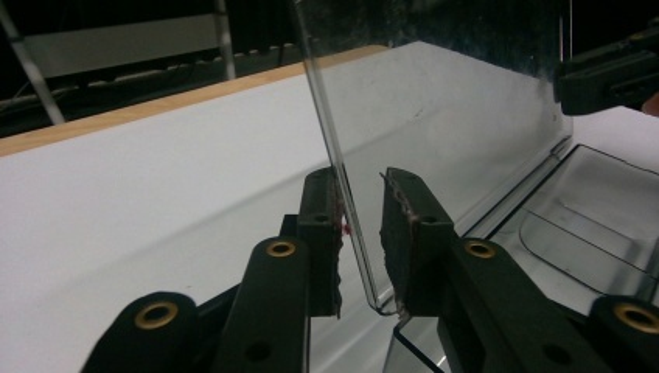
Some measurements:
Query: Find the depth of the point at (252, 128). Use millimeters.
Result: The point at (252, 128) sits about 296 millimeters away.
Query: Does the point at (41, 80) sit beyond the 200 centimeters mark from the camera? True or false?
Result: false
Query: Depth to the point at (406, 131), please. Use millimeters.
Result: The camera is 115 millimeters from the point at (406, 131).
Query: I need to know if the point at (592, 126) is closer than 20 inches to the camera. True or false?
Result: true
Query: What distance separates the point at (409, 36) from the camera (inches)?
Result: The depth is 4.5 inches.
